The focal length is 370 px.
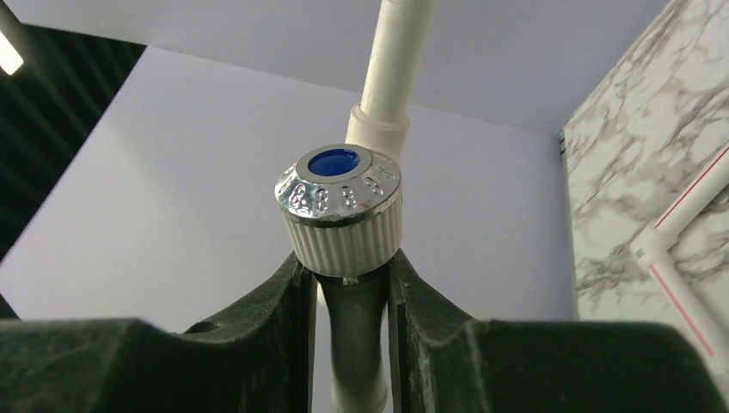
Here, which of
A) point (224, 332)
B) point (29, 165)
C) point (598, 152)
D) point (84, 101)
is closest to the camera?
point (224, 332)

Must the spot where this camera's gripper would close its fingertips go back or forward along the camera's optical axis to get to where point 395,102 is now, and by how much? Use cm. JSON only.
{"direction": "forward", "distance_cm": 4.2}

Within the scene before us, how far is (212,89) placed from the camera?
2.588ft

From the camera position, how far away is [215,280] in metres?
0.598

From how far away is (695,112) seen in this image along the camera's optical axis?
17.92 inches

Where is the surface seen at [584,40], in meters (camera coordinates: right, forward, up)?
(0.372, 0.632, 0.289)

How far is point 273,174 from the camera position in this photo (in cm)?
70.4

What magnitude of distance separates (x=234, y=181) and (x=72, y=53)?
2091 millimetres

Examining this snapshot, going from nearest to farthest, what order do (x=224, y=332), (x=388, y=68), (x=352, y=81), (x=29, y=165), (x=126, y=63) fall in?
(x=224, y=332) → (x=388, y=68) → (x=352, y=81) → (x=29, y=165) → (x=126, y=63)

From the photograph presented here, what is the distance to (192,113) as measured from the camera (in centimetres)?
75.3

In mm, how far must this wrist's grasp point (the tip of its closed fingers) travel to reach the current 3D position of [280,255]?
505

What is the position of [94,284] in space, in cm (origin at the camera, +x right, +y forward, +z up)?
(-42.4, 57.6, -11.8)

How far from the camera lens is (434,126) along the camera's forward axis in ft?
2.663

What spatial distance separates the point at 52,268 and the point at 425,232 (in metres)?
0.613

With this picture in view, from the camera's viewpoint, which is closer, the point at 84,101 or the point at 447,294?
the point at 447,294

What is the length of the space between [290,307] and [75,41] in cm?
267.0

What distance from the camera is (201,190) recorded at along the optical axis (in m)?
0.672

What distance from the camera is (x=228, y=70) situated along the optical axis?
82.0 cm

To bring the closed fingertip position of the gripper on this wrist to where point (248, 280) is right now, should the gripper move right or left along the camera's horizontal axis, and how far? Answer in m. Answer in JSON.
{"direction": "left", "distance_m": 0.186}

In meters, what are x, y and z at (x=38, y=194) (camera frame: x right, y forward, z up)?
(-1.859, 2.085, 0.078)

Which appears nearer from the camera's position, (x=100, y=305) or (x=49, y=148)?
(x=100, y=305)

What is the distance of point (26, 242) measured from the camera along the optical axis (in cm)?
59.7

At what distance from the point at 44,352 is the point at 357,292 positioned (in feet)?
0.293

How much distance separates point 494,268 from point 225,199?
49.8 cm

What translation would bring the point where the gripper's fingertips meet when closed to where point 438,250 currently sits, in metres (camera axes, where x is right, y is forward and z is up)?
(0.134, 0.520, -0.056)

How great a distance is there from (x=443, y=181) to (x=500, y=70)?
240mm
